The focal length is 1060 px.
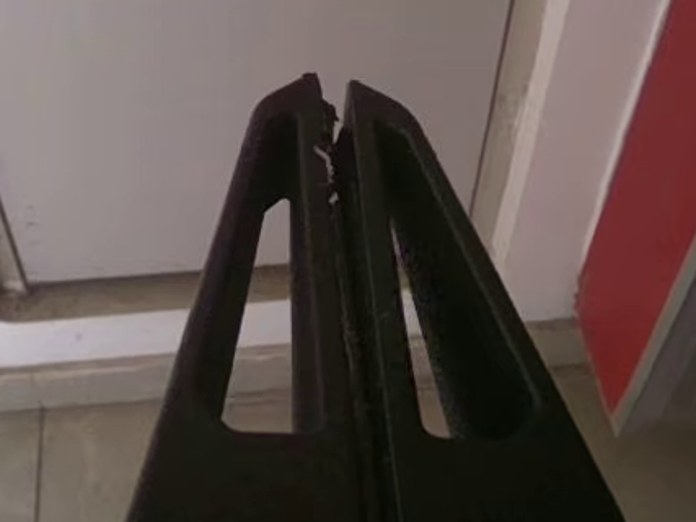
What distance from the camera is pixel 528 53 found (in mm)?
1011

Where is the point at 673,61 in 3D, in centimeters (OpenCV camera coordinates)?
(27.8, -17.4, 93.3)

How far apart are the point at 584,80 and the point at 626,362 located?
0.306 m

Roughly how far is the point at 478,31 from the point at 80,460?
708mm

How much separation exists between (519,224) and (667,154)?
228 millimetres

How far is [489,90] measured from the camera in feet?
3.449

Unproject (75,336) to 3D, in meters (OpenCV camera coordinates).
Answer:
(-0.321, 0.087, 1.241)

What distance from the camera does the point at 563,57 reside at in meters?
0.976

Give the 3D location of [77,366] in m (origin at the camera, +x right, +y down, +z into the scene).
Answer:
(-0.331, 0.126, 1.289)

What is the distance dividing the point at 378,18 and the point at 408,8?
2.8 cm

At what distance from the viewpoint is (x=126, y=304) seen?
1.212 m

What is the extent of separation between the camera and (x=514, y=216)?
1.160 m

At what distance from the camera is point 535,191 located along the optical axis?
3.705 ft

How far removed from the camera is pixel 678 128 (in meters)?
0.943

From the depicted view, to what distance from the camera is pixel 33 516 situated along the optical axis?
1251 mm

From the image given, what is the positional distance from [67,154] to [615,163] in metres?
0.550

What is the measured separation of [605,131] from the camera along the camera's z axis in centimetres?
106.1
